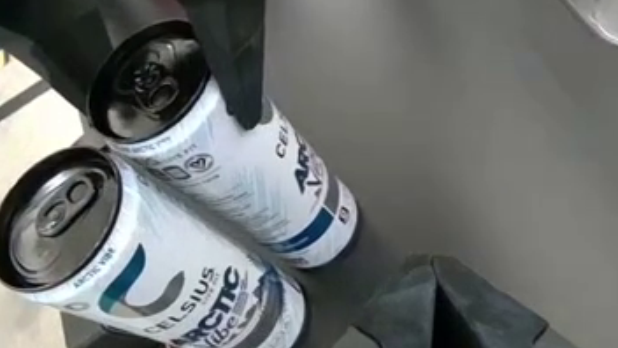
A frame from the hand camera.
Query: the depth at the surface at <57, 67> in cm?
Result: Depth: 22.6 centimetres.
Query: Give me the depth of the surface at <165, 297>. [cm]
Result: Looks like 22.3 centimetres.
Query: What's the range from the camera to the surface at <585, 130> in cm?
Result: I'd estimate 29.9 centimetres.
